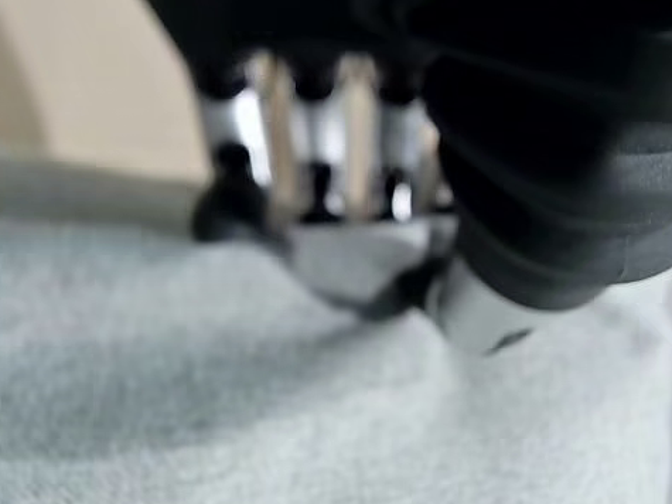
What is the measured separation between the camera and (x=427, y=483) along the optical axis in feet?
0.28

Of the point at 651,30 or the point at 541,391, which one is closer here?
the point at 651,30

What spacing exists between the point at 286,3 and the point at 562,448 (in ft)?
0.35

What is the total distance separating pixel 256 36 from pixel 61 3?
0.12 m

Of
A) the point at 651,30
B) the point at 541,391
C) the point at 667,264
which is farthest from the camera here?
the point at 541,391

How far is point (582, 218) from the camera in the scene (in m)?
0.06

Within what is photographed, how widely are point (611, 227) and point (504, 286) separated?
2.2 cm

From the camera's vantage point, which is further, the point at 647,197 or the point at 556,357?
the point at 556,357

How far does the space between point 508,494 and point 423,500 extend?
0.02 metres

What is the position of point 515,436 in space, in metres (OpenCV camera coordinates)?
(0.040, 0.041, 0.095)

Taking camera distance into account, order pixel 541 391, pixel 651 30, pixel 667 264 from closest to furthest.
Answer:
pixel 651 30
pixel 667 264
pixel 541 391

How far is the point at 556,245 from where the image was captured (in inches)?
2.55

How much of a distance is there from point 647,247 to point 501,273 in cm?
2.2

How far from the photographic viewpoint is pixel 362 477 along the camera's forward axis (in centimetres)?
8.3

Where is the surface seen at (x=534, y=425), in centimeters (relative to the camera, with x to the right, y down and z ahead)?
(4.5, 4.0, 9.7)

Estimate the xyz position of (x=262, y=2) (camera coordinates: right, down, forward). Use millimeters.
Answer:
(-13, -44, 81)

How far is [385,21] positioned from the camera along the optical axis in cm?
6.9

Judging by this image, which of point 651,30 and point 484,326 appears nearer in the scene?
point 651,30

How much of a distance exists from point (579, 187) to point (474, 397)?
5.9cm

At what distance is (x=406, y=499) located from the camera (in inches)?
3.30

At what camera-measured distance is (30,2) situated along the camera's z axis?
15.6cm

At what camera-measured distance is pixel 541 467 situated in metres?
0.09

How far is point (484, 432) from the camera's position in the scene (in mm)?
94
